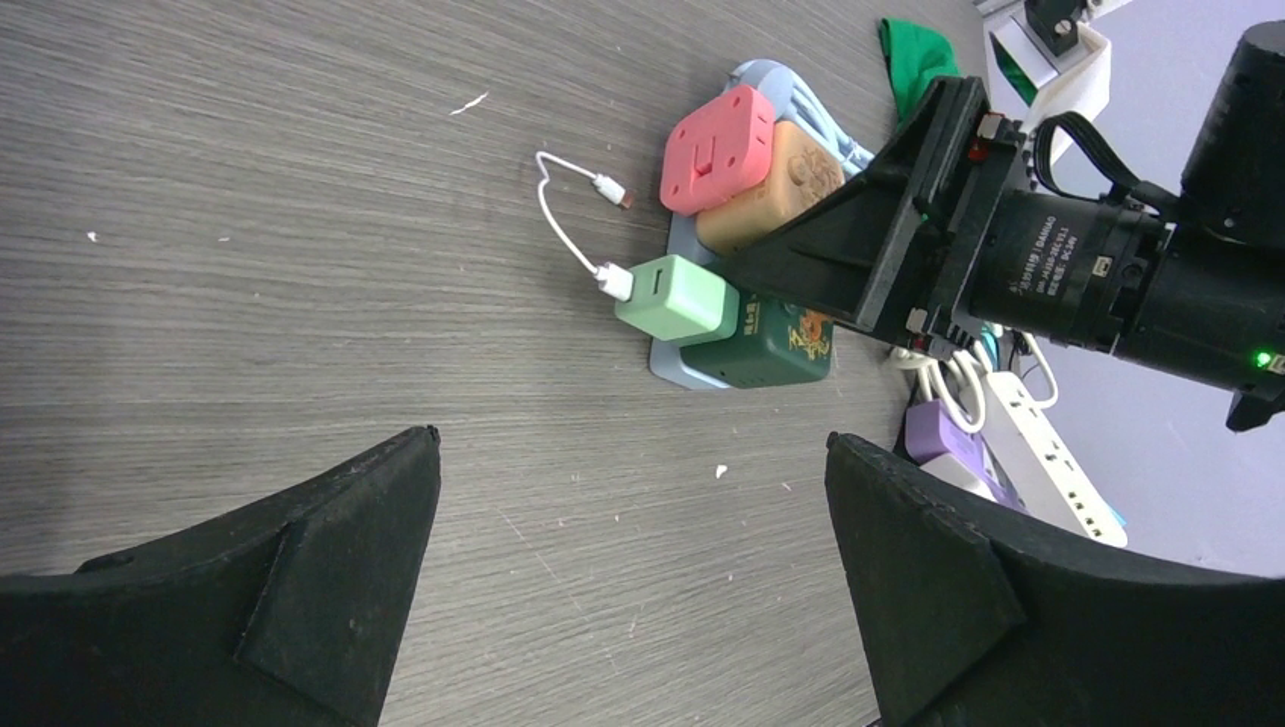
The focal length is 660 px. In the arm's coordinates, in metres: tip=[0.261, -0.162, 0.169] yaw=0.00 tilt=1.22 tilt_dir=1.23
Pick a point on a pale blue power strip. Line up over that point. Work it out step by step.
Pale blue power strip: at (796, 105)
Spot straight below the gripper: (377, 474)
Offset right in the image ≈ 0.237 m
Offset up in the image ≈ 0.248 m
Image right, in the arm's axes = (cos(yaw), sin(yaw)) = (cos(0.00), sin(0.00)) = (1.000, 0.000)
Image up, in the arm's axes = (-sin(yaw), cos(yaw)) = (0.000, 1.000)
Move = offset right × image right + offset up × image up = 0.237 × (1.000, 0.000) + 0.248 × (0.000, 1.000) = (0.237, 0.248) m
New position = tip + move = (0.261, -0.162) + (0.237, 0.248) = (0.498, 0.086) m
Distance to move = √(0.237² + 0.248²) = 0.343 m
Lined up to begin with (within 0.02 m)? 0.343 ≥ 0.02, so no
